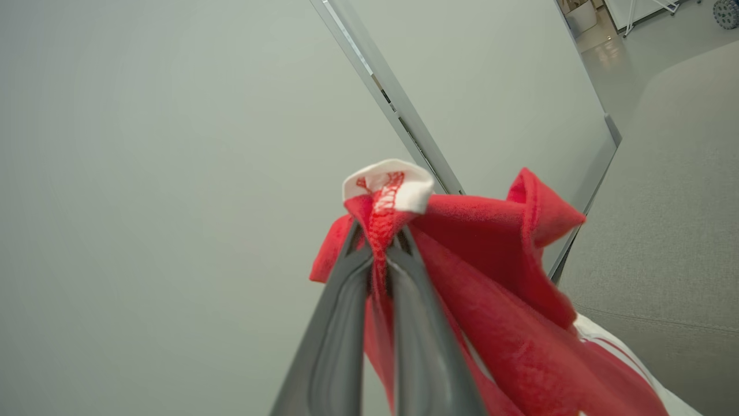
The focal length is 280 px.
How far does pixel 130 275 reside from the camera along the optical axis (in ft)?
1.450

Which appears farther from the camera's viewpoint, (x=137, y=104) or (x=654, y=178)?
(x=654, y=178)

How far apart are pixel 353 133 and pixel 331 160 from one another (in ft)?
0.275

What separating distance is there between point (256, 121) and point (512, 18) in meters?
0.885

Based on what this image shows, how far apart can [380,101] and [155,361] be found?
0.677 metres

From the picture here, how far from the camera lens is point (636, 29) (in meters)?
2.295

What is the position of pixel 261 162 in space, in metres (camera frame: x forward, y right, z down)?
(0.545, -0.212, -0.112)

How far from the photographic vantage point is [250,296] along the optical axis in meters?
0.528

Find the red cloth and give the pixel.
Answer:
[491, 323]

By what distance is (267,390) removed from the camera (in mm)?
532

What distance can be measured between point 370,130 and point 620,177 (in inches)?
23.06

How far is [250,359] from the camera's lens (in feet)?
1.717

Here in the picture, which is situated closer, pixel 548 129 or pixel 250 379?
pixel 250 379

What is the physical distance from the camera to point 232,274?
20.28 inches

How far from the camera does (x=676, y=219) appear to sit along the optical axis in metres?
0.444

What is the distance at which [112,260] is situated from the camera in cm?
43.1

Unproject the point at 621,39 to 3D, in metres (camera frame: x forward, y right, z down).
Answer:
(2.351, 2.227, -1.605)
